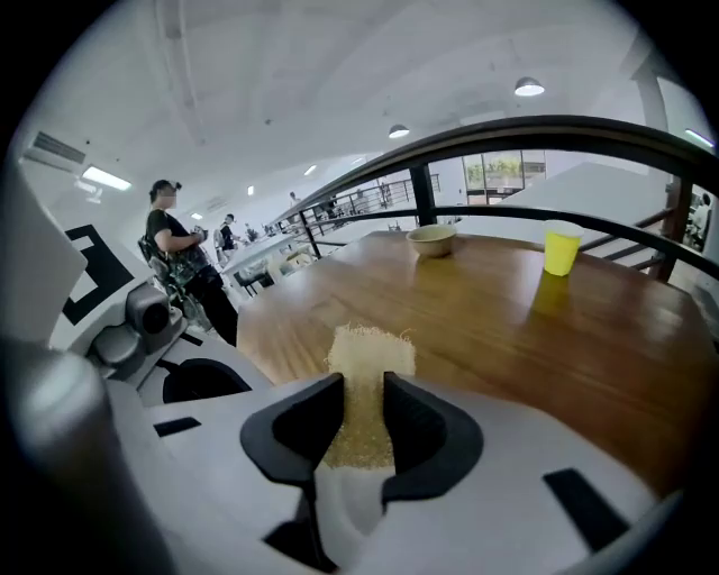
Looking through the camera, the spot at column 471, row 236 is about 39.2 centimetres away.
Measured from the camera, the spot at column 461, row 299 is 23.0 centimetres away.
Depth comparison of the spot at column 293, row 244 and the spot at column 345, row 350: the farther is the spot at column 293, row 244.
The actual distance between the spot at column 345, row 350 and the spot at column 471, row 236 is close to 44.7 centimetres.
